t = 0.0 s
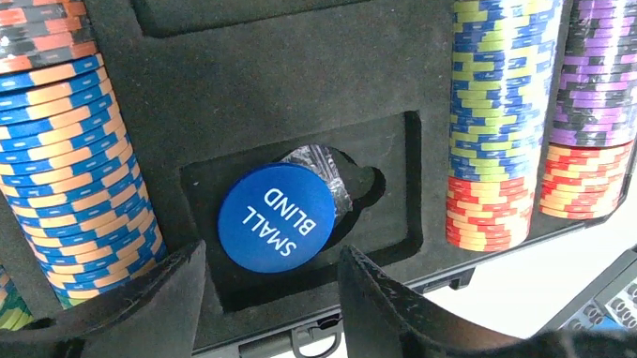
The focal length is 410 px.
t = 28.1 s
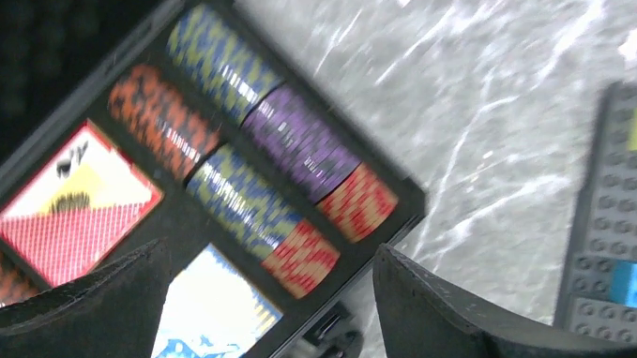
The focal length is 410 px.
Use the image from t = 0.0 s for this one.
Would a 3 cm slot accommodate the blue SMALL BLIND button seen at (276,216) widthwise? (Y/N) N
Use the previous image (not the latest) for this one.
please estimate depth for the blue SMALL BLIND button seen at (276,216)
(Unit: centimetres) 16.1 cm
